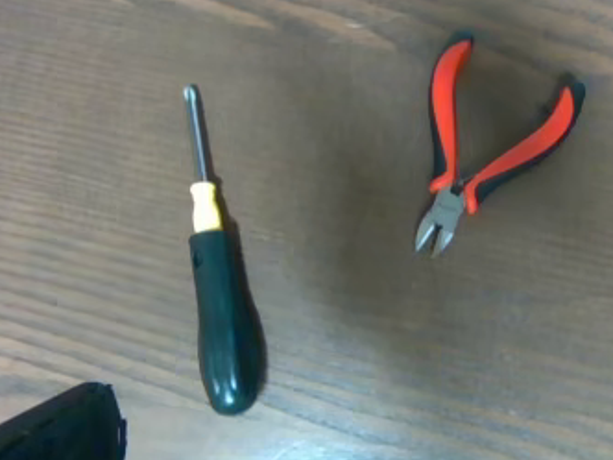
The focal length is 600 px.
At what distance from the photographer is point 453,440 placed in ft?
0.825

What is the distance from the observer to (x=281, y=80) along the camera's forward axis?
29.8 cm

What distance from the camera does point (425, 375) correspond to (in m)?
0.259

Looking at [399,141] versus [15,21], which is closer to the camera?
[399,141]

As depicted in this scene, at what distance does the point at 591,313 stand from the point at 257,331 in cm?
14.9

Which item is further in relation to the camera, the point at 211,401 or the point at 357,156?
the point at 357,156

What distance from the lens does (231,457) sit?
26.6 cm

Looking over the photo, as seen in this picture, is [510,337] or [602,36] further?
[602,36]

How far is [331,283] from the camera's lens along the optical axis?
0.273 meters

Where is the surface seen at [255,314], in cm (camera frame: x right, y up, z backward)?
(-2.1, -3.7, -27.5)

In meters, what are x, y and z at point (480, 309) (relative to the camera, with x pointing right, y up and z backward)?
(0.078, -0.036, -0.260)

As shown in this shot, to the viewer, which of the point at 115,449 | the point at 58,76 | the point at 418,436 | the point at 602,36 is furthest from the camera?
the point at 58,76

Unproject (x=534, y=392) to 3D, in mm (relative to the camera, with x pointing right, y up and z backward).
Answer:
(99, -71, -249)

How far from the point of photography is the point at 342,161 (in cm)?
28.4

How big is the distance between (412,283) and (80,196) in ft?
0.523

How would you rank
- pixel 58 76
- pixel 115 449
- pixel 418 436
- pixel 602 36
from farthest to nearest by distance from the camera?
1. pixel 58 76
2. pixel 602 36
3. pixel 418 436
4. pixel 115 449

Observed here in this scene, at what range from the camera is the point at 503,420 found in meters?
0.249

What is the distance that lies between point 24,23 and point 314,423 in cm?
24.4

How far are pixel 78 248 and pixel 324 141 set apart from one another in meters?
0.122

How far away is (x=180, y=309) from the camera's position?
282 mm

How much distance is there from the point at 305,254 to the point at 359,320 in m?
0.039

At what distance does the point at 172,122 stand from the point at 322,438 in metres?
0.162

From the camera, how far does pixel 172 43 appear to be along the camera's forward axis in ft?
1.021
